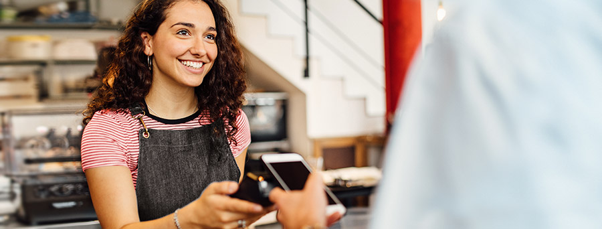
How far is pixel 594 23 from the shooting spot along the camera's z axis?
39 cm

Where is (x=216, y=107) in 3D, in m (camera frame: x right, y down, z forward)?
(-0.25, -0.02, 1.54)

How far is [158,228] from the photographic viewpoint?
112 cm

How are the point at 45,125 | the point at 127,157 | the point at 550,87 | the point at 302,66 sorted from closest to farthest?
the point at 550,87 → the point at 127,157 → the point at 45,125 → the point at 302,66

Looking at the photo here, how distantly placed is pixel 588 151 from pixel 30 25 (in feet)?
14.4

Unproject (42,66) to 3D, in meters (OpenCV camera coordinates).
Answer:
(-2.01, -0.37, 3.98)

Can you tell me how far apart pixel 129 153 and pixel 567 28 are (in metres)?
1.17

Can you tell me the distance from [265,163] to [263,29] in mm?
3510

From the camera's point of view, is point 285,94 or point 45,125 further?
point 285,94

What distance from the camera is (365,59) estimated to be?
5.18 metres

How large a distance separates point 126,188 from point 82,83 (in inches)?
125

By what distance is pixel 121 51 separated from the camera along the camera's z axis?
1507 mm

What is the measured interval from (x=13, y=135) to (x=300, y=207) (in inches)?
136

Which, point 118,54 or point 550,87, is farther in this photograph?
point 118,54

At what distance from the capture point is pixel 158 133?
55.7 inches

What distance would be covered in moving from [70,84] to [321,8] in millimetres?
2398

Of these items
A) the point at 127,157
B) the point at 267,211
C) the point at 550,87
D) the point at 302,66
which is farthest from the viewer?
the point at 302,66

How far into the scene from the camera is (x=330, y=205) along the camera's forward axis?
1.00 meters

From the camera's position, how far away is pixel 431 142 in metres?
0.37

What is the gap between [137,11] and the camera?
1.48m

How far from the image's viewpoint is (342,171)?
11.6 ft

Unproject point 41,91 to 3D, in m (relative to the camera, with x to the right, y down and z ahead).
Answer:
(-2.03, -0.18, 4.02)

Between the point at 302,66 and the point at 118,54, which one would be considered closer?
the point at 118,54
